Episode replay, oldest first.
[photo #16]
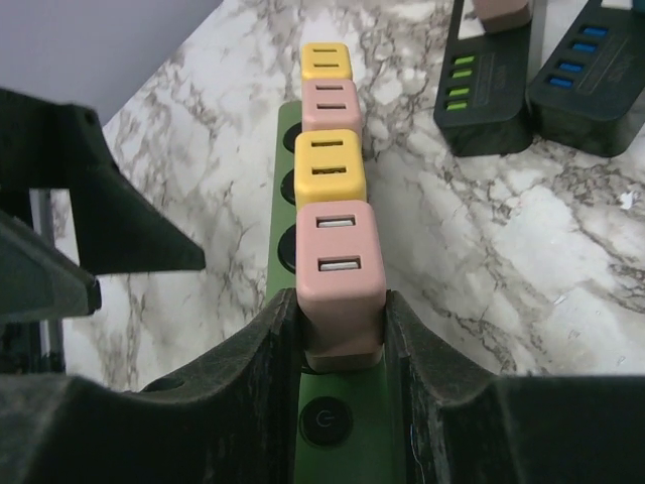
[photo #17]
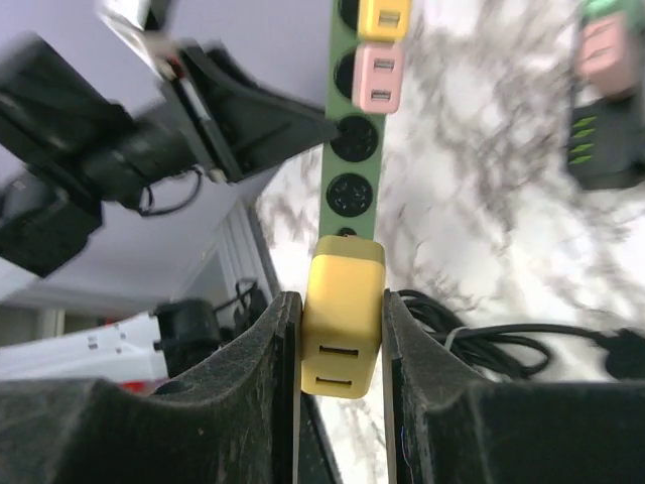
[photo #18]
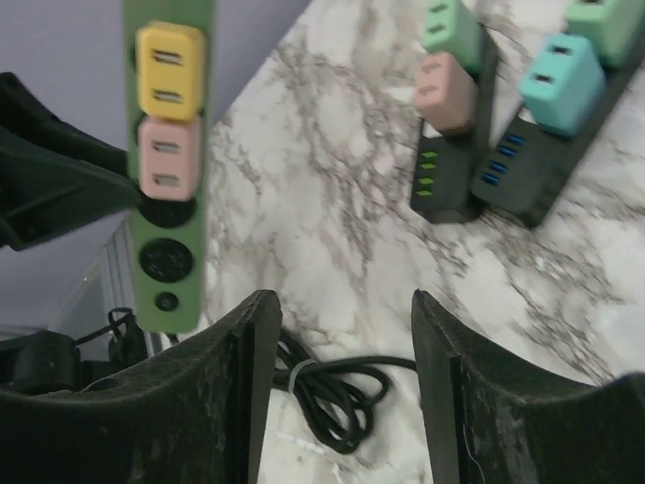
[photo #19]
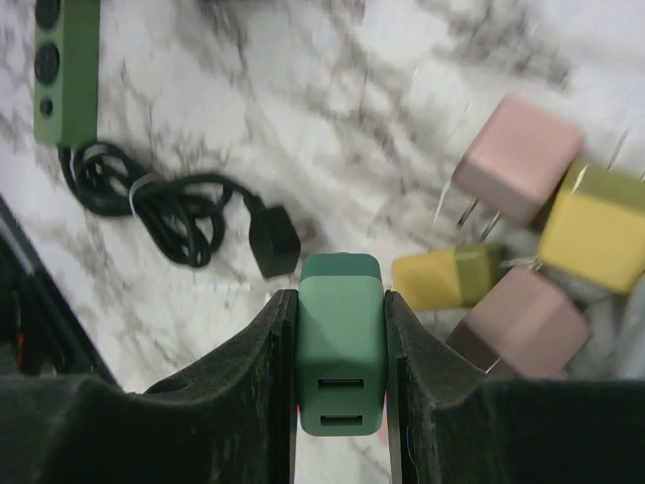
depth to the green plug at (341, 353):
0.115 metres.
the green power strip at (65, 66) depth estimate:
0.374 metres.
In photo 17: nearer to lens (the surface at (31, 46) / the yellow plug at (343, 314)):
The yellow plug at (343, 314).
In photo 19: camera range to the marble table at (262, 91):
0.292 metres.
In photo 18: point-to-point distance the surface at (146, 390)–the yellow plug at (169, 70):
0.188 metres.
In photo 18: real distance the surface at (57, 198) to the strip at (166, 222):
0.066 metres.
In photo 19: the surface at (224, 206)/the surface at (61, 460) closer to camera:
The surface at (61, 460).
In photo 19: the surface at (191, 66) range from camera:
0.330 metres.
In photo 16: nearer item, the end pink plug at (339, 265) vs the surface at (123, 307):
The end pink plug at (339, 265).
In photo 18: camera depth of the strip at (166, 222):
0.303 metres.
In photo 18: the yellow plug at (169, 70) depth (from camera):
0.218 metres.
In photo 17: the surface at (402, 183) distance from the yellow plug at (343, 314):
0.383 metres.
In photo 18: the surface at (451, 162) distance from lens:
0.317 metres.
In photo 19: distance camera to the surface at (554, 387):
0.032 metres.
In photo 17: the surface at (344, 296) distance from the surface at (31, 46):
0.298 metres.
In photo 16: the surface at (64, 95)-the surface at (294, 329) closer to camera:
The surface at (294, 329).
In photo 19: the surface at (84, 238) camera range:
0.414 metres.
